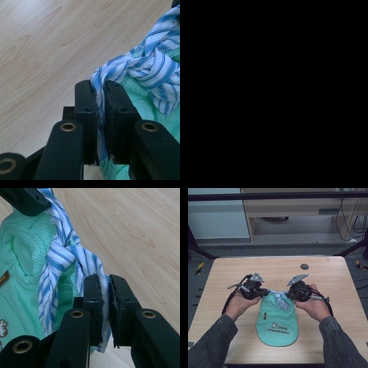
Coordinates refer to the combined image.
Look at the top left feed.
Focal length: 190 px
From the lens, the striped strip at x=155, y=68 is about 4 inches away.
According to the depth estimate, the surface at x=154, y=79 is 4 inches from the camera.
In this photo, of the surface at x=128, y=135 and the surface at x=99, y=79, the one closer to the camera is the surface at x=128, y=135.
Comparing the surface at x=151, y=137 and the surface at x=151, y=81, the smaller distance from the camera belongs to the surface at x=151, y=137.
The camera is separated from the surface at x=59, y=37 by 10 inches.
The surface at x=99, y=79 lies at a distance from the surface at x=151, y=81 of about 1 inch.
